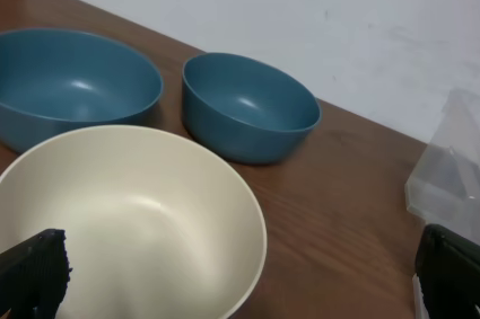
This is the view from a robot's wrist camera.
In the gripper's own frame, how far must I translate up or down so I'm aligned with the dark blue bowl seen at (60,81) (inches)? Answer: down: 2.8 inches
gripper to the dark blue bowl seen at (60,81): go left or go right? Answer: left
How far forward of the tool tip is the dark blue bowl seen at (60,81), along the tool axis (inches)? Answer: 12.1 inches
